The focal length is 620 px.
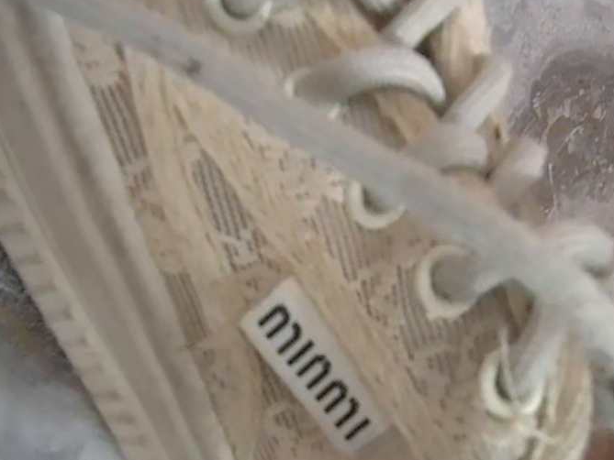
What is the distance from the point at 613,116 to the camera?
23.4cm

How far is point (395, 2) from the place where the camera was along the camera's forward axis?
11.4 centimetres

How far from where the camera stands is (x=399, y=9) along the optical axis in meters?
0.114

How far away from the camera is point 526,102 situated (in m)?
0.205

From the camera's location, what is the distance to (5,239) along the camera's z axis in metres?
0.115
